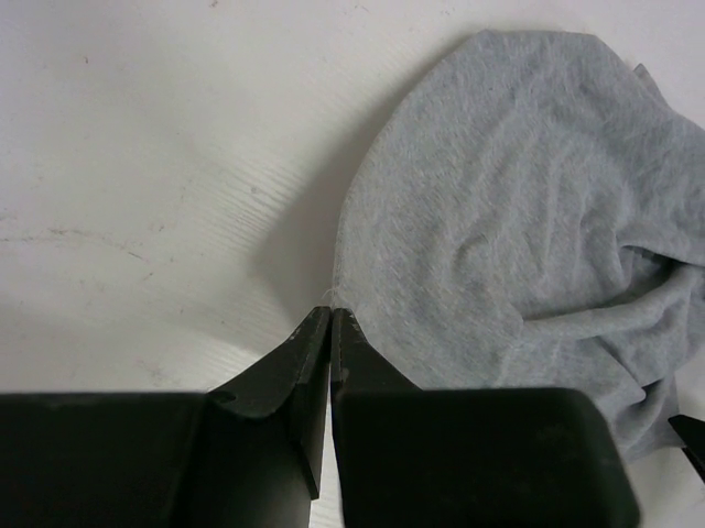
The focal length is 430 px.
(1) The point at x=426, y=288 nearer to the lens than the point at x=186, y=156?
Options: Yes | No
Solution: No
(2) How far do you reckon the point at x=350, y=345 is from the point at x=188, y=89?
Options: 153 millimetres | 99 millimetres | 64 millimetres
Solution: 153 millimetres
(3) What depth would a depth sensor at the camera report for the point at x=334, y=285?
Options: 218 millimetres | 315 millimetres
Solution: 218 millimetres
